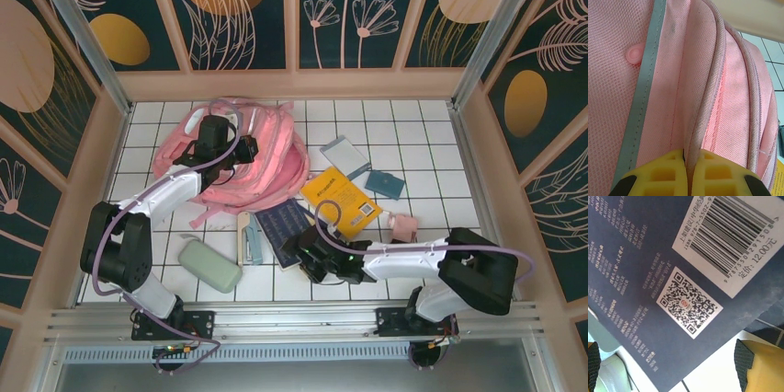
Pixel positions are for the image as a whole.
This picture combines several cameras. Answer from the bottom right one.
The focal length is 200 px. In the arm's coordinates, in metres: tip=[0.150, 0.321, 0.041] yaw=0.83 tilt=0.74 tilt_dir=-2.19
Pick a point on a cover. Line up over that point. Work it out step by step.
Cover: at (618, 241)
Spot straight below the gripper: (686, 332)
Error right in the image ≈ -0.047 m
Error up in the image ≈ 0.040 m
Image right, in the arm's axes = (cos(yaw), sin(yaw)) = (cos(0.83), sin(0.83)) = (0.675, 0.738)
Image up, in the arm's axes = (-sin(yaw), cos(yaw)) = (-0.738, 0.675)
Move = error right × image right + error up × image up = -0.047 × (0.675, 0.738) + 0.040 × (-0.738, 0.675) = (-0.061, -0.008) m
Goal = tip + move = (0.150, 0.321) + (-0.061, -0.008) = (0.089, 0.313) m
Distance to move = √((-0.061)² + (-0.008)²) = 0.062 m
Lined up already (within 0.02 m)? 0.062 ≥ 0.02, so no
